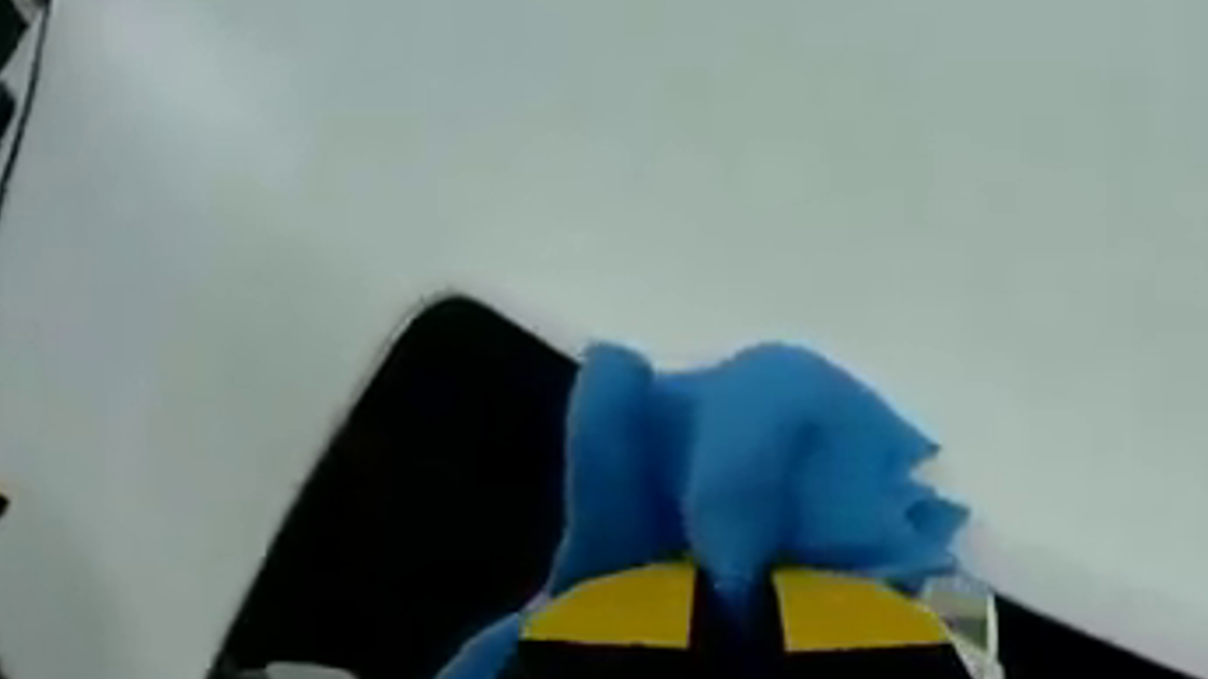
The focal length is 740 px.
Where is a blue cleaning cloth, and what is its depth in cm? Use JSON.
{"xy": [754, 463], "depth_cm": 11.0}
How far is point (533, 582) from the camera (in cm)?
13.7
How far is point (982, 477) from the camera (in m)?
0.13
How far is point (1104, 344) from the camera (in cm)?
13.6
